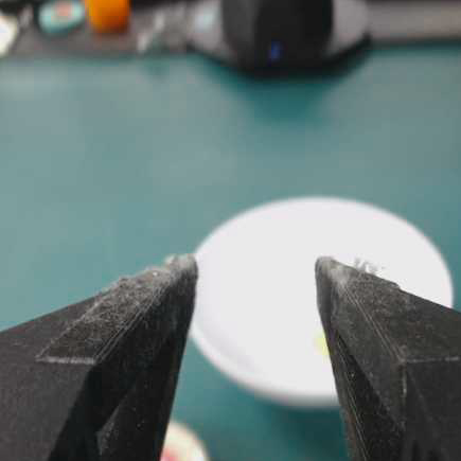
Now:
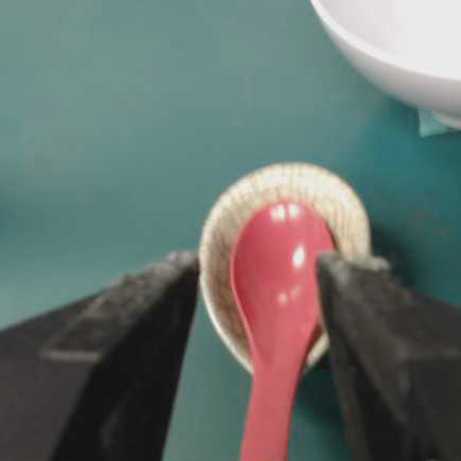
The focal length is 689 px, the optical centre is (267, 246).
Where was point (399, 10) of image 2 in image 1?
[259, 306]
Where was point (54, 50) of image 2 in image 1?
[1, 290]
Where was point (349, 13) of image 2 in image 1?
[219, 315]
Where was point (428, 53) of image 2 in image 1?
[277, 340]
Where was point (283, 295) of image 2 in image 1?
out of view
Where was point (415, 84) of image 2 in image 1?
[249, 390]
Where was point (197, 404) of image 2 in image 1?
out of view
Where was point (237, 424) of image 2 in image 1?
out of view
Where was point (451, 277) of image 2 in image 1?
out of view
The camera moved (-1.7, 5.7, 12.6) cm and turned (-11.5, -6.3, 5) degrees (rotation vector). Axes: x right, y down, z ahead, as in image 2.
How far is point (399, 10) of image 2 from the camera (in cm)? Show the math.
In image 1: (259, 306)
Lens distortion: small
Without the rotation = (259, 306) rotated by (11.5, 6.3, -5) degrees = (334, 164)
Parallax in y = 164 − 10 = 154 px
Pixels from centre = 164 − 246 = -82 px
Depth = (focal length × move down − pixels from centre × move ahead) ÷ parallax = (689 × 5.7 − (-82) × 12.6) ÷ 154 = (3927.3 − (-1033.2)) ÷ 154 = 4960.5 ÷ 154 = 32.2 cm
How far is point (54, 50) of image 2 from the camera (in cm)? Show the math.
In image 1: (1, 290)
Lens distortion: small
Without the rotation = (1, 290) rotated by (11.5, 6.3, -5) degrees = (83, 171)
Parallax in y = 171 − 50 = 121 px
Pixels from centre = 171 − 246 = -75 px
Depth = (focal length × move down − pixels from centre × move ahead) ÷ parallax = (689 × 5.7 − (-75) × 12.6) ÷ 121 = (3927.3 − (-945)) ÷ 121 = 4872.3 ÷ 121 = 40.3 cm
